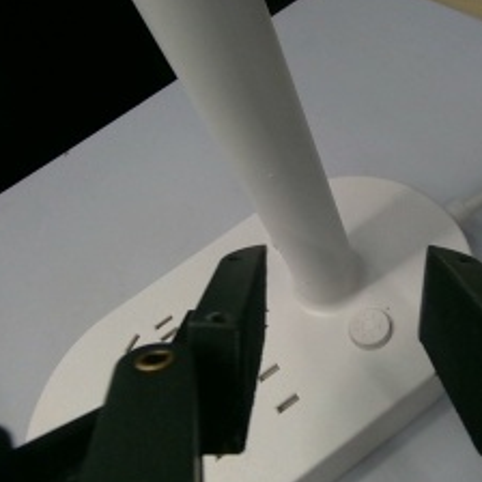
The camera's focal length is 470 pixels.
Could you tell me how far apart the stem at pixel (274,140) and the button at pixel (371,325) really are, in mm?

Estimated: 78 mm.

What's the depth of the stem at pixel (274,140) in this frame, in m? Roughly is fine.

It's 0.11 m away.

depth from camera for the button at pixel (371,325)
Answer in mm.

157 mm, roughly.

